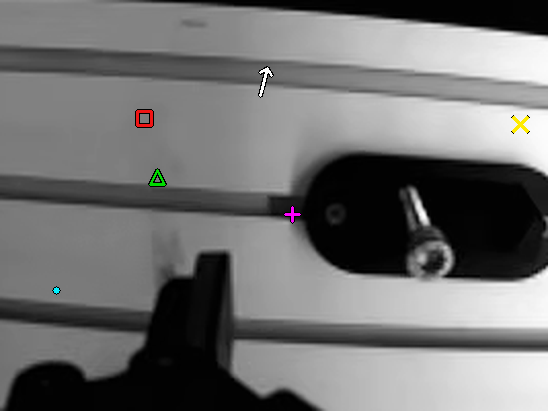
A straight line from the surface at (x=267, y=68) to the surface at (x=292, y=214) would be 2.2 in long.
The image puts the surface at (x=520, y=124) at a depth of 11.7 in.
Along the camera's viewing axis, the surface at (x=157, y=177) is 11.7 in out.
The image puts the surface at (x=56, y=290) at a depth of 12.0 in.
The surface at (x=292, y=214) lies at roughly 12.0 in from the camera.
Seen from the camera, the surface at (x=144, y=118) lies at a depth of 11.6 in.
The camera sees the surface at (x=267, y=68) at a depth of 11.6 in.
